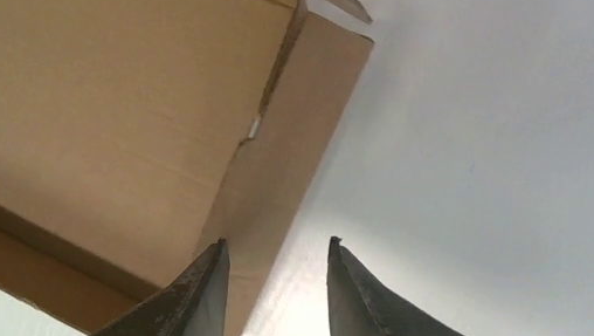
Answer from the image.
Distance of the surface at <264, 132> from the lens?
18.2 cm
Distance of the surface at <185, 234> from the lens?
19.7 cm
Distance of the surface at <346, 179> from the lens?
18.4 cm
